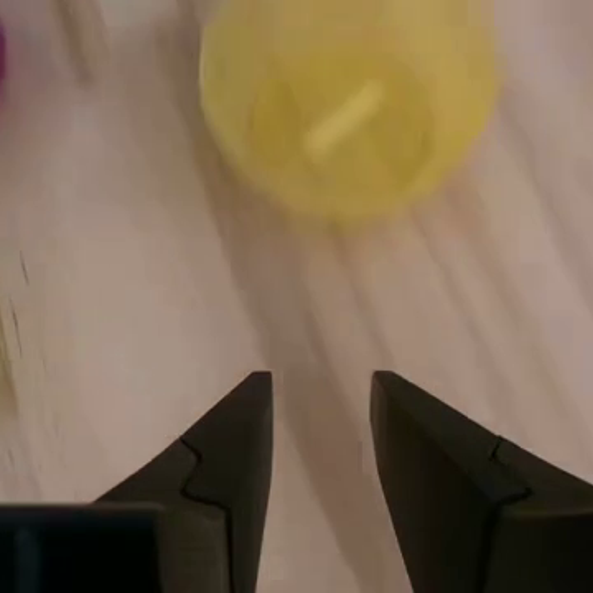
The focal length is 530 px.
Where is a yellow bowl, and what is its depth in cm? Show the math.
Location: (343, 99)
Endpoints: (205, 115), (491, 115)
Apparent size = 491 - 205 = 286 px
True size: about 14.2 cm
Depth = focal length * true size / apparent size = 530 * 14.2 / 286 = 26.3 cm
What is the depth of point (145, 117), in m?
0.269
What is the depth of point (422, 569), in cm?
8.1
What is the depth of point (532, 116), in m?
0.259
